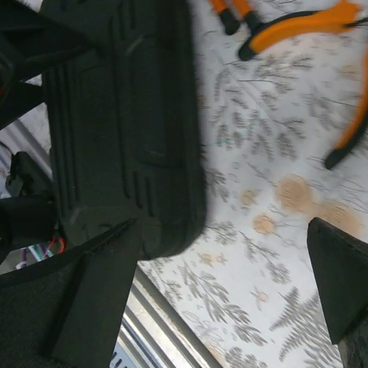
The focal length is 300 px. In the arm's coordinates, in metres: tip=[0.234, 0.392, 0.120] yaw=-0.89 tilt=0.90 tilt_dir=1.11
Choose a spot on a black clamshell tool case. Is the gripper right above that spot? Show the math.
Black clamshell tool case: pixel (123, 123)
Where the gripper would land: (288, 200)
Gap right in the image: about -0.111 m
Gap up in the image: about 0.062 m
Image right, in the arm's axes = (cos(yaw), sin(yaw)) = (cos(-0.89), sin(-0.89)) = (0.629, -0.777)
Image up, in the arm's axes = (-sin(yaw), cos(yaw)) = (0.777, 0.629)
Move = gap right * image right + gap up * image up = -0.111 * (0.629, -0.777) + 0.062 * (0.777, 0.629) = (-0.022, 0.125) m
New position = tip + move = (0.234, 0.392) + (-0.022, 0.125) = (0.212, 0.517) m
Distance to move = sqrt((-0.022)^2 + 0.125^2) = 0.127 m
Lined up (within 0.02 m)? 0.127 >= 0.02, so no
